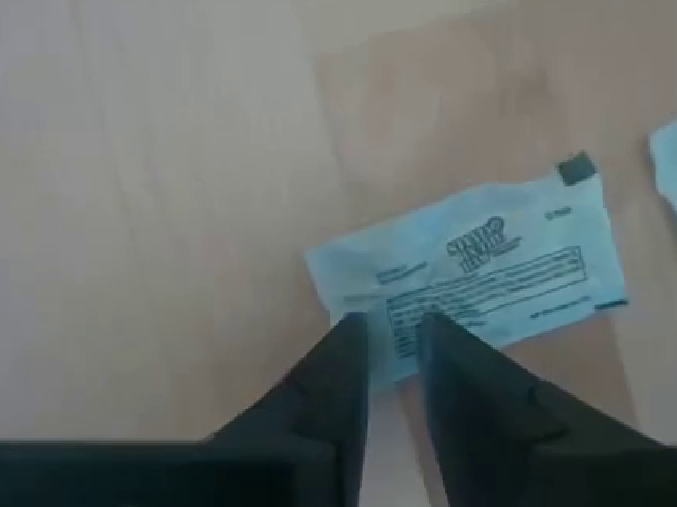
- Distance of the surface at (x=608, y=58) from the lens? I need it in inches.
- Roughly 4.1 inches from the viewpoint.
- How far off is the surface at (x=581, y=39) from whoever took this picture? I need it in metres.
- The depth is 0.105 metres.
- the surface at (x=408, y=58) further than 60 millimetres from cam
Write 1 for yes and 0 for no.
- 1
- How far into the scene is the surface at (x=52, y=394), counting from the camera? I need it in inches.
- It's about 4.1 inches away.
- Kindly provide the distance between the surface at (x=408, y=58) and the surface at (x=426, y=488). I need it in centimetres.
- About 8.7 centimetres.
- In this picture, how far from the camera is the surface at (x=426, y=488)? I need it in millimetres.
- Around 103 millimetres.
